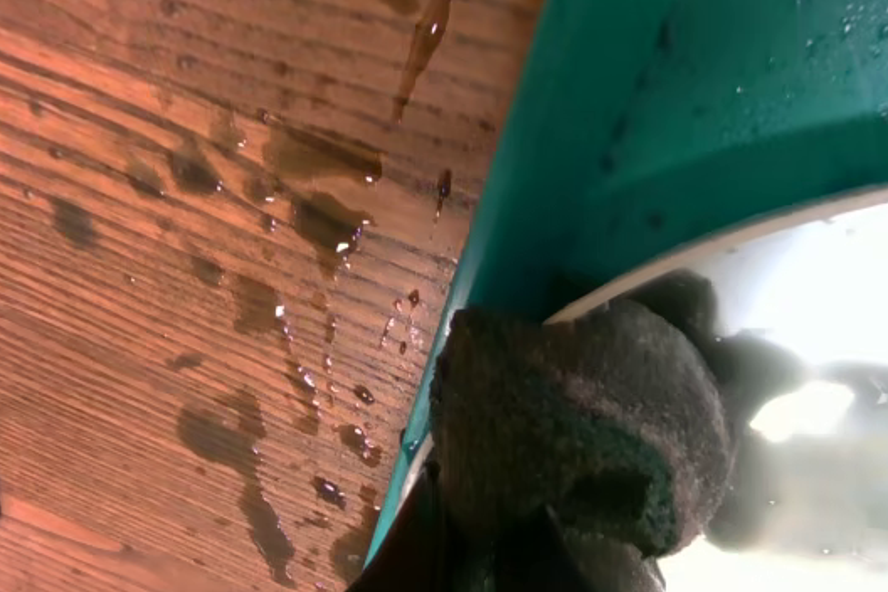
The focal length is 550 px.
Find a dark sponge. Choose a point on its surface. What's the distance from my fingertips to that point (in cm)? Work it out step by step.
Where the fingertips would meet: pixel (465, 487), depth ≈ 9.5 cm
Dark sponge: pixel (579, 426), depth ≈ 7.3 cm
Forward = object depth - fingertip depth = 7.3 - 9.5 = -2.2 cm
Right of the fingertips ≈ 1.5 cm
Down from the fingertips ≈ -1.6 cm
Straight-line distance = √(forward² + right² + down²) = √((-2.2)² + 1.5² + (-1.6)²) = 3.1 cm
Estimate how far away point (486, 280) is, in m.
0.097
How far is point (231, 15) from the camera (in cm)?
8.7
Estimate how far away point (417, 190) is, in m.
0.094
